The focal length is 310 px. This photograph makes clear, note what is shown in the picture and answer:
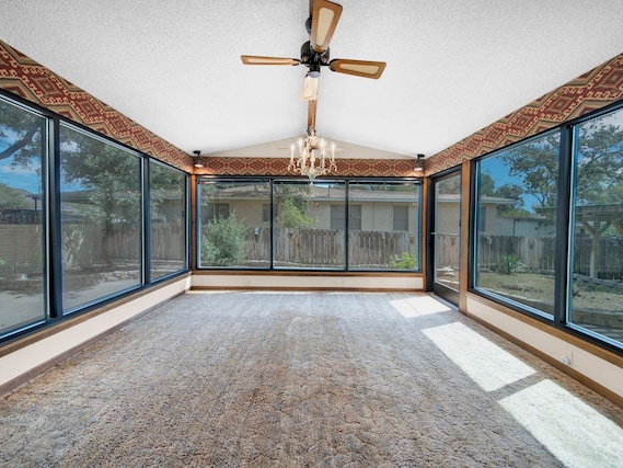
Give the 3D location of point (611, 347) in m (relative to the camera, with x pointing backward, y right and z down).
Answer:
(-2.31, 2.20, 0.84)

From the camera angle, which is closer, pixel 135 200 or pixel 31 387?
pixel 31 387

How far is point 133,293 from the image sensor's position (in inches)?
156

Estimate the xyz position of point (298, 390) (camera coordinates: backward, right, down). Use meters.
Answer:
(-2.32, -0.10, 1.17)

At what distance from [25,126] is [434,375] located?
3.95 meters

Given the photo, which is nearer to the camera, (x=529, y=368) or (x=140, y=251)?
(x=529, y=368)

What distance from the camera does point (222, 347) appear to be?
3095 mm

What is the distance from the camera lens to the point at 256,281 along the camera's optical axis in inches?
230

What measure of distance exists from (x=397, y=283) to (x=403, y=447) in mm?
4227

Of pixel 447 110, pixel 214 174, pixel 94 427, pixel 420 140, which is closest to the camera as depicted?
pixel 94 427

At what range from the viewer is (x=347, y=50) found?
2882mm

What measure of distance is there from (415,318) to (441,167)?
99.9 inches

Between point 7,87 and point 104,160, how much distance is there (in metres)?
1.41

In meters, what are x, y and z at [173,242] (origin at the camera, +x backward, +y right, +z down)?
(-5.47, -2.45, 0.16)

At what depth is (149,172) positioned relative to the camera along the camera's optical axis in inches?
176

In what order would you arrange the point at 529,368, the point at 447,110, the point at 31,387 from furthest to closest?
1. the point at 447,110
2. the point at 529,368
3. the point at 31,387

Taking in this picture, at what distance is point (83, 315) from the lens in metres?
3.04

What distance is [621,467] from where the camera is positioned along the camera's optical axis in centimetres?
163

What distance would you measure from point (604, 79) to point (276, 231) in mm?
4814

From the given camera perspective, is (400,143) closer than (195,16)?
No

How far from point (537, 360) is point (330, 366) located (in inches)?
77.0

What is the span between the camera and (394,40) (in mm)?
2617

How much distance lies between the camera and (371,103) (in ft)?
13.1
